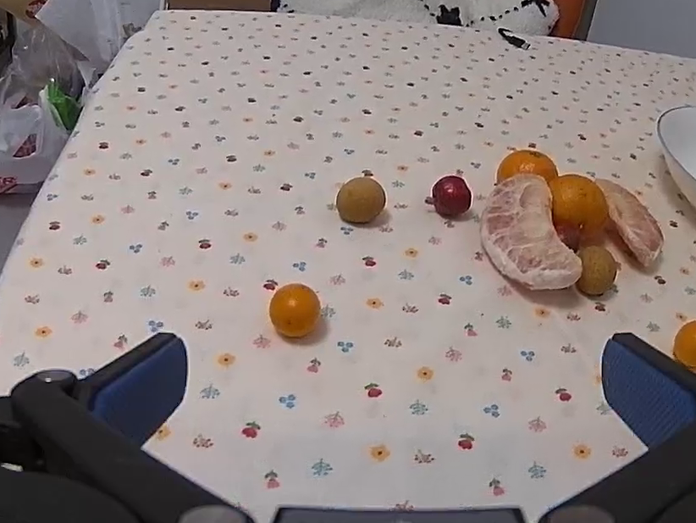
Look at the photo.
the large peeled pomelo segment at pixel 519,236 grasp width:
4.0 cm
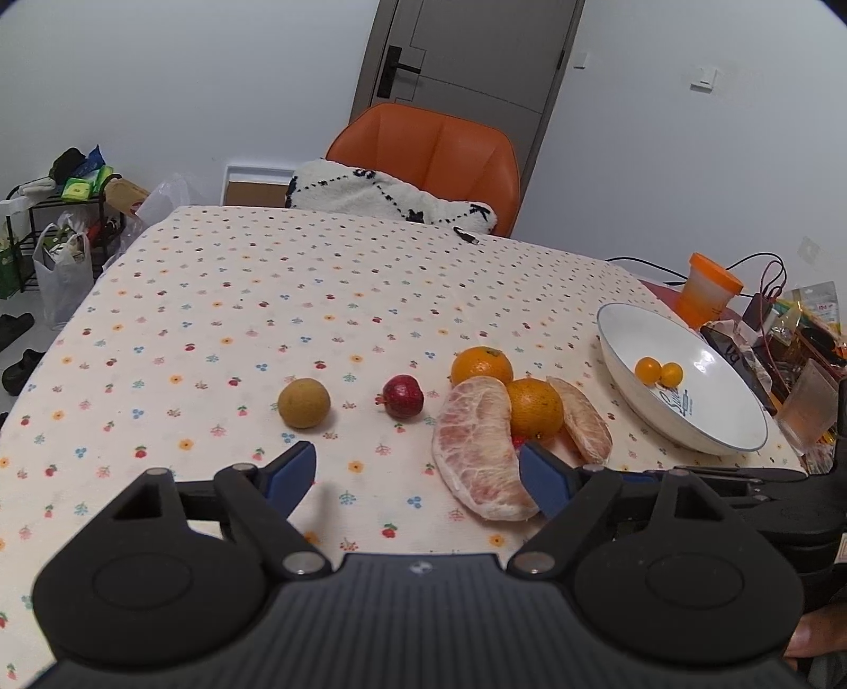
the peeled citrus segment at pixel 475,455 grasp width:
3.9 cm
